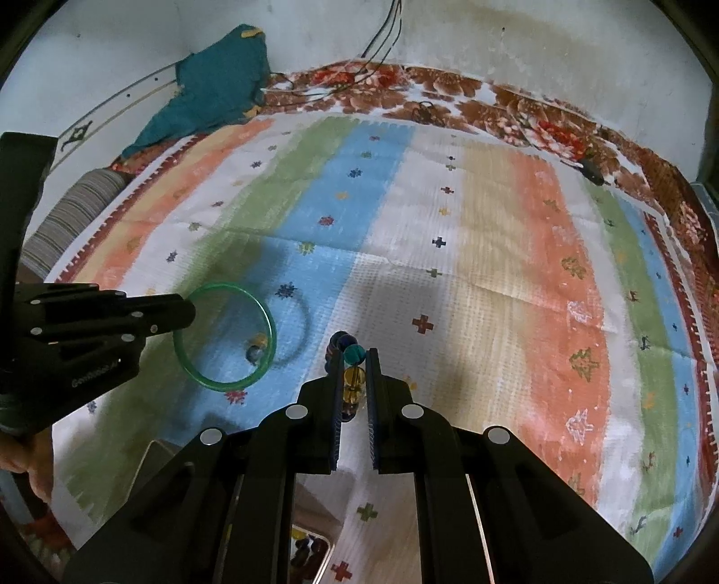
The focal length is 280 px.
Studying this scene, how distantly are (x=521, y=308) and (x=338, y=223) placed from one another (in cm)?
23.6

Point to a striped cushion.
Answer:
(68,216)

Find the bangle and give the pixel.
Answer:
(268, 320)

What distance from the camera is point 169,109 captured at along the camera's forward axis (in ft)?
1.852

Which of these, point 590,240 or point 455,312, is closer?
point 455,312

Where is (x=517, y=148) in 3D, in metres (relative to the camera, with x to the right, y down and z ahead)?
(0.339, -0.309, 0.460)

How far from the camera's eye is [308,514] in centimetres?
16.2

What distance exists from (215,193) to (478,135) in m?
0.540

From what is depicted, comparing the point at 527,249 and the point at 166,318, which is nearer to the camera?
the point at 166,318

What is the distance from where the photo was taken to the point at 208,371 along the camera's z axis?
0.230 m

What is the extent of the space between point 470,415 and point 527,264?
7.62 inches

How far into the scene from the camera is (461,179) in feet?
1.263

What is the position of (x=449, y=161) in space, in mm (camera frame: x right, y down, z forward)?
(154, -225, 416)

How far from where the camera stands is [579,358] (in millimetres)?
218

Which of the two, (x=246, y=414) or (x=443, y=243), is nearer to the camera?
(x=246, y=414)

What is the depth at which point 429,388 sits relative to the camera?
0.712 ft

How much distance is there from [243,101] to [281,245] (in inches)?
24.97

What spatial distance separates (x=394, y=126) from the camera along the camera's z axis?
501 millimetres

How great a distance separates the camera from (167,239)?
0.337 meters
